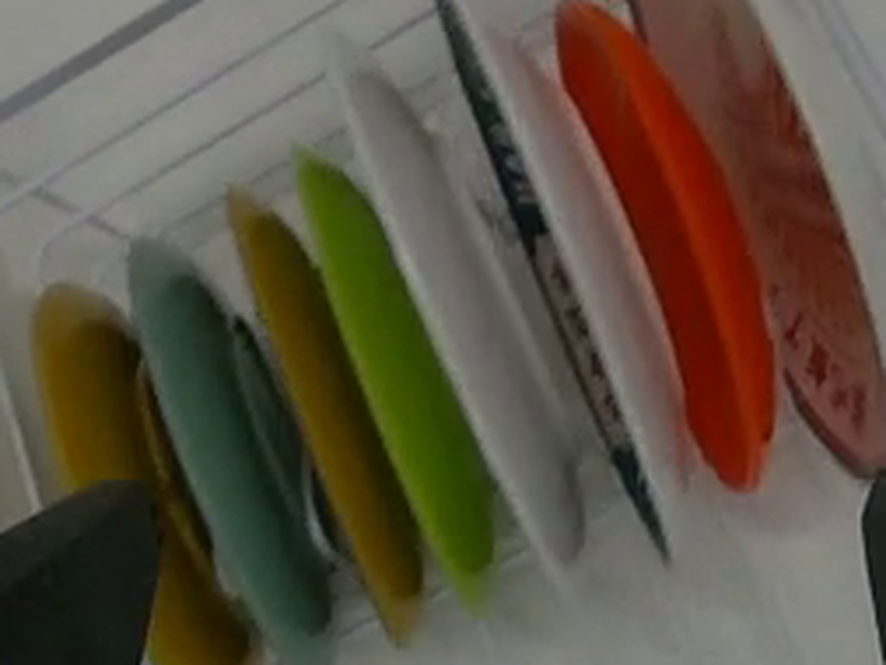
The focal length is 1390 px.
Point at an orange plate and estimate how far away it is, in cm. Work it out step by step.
Position in the image: (677, 204)
Edge pixels: (600, 7), (766, 461)
Apparent span = sqrt((766 - 600)^2 + (461 - 7)^2) = 483 px
True span ≈ 12.3 cm
Distance = focal length * true span / apparent span = 1390 * 12.3 / 483 = 35.4 cm
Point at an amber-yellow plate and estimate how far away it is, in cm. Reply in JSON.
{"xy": [103, 418], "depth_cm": 38.3}
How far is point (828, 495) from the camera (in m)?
0.441
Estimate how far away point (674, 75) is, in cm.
34.9
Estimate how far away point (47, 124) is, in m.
0.575
